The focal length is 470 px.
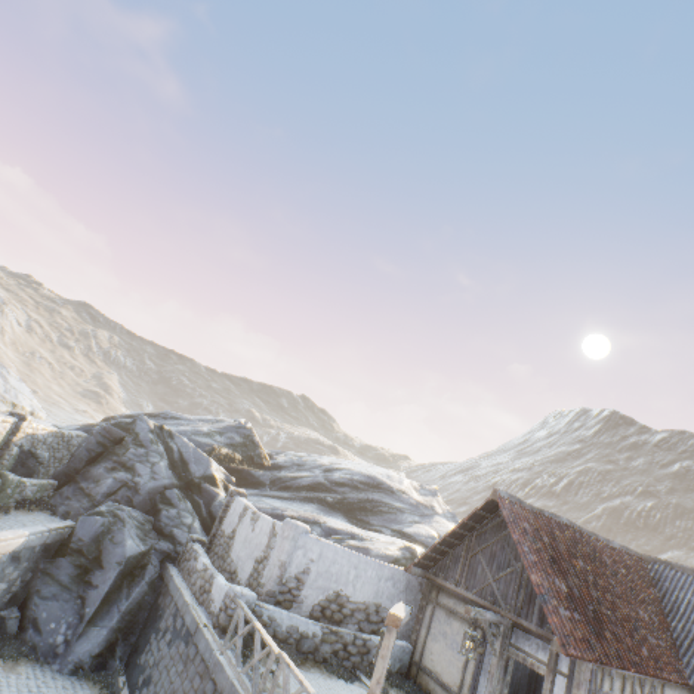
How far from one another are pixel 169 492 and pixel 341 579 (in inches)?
388

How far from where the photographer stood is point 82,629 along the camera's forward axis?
1716cm

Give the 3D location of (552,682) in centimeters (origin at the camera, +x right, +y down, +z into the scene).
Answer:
(487, 785, 1114)

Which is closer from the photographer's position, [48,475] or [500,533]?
[500,533]

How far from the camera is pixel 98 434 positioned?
76.8 feet

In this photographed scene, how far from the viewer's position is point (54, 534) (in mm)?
18192

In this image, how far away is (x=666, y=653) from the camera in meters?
12.8

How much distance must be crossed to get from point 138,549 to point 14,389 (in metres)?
14.8

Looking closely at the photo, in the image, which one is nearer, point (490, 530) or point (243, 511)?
point (490, 530)

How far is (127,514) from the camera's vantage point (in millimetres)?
19672

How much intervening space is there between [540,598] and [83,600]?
50.4ft

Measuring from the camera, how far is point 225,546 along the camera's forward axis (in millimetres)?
18499

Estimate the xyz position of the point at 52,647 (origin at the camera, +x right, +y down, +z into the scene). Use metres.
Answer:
(-9.41, 9.70, 16.79)

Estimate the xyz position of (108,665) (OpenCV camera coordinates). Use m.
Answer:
(-7.72, 10.45, 16.93)

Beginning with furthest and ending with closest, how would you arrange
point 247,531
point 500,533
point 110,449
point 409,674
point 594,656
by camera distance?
point 110,449, point 247,531, point 409,674, point 500,533, point 594,656

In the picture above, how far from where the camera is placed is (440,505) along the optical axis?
32.4 metres

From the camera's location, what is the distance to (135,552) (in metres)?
18.8

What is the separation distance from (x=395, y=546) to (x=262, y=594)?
24.8 ft

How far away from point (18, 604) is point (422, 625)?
13.9 meters

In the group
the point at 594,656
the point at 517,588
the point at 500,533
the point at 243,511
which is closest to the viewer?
the point at 594,656

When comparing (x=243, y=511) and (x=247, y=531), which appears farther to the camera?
(x=243, y=511)

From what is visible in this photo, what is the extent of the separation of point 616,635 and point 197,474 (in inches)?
696

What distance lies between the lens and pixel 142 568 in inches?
740
